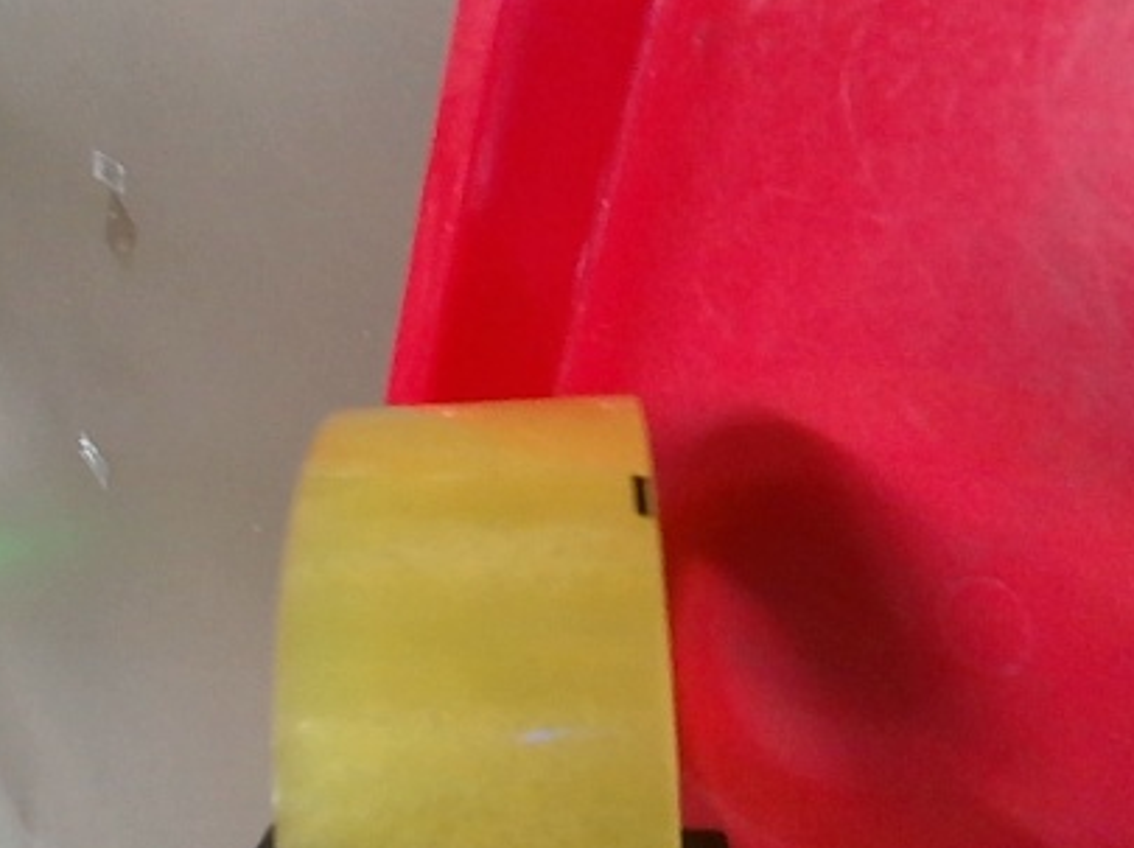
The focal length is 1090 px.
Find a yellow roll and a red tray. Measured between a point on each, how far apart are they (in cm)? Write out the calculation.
Yellow roll: at (474, 731), depth ≈ 12.8 cm
Red tray: at (992, 172), depth ≈ 16.6 cm
Gap across the image ≈ 10.8 cm
Depth gap = 16.6 − 12.8 = 3.8 cm
Total distance = √(gap across the image² + depth gap²) = √(10.8² + 3.8²) = 11.4 cm
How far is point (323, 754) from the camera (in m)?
0.128
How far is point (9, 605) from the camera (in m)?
0.630
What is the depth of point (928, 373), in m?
0.178
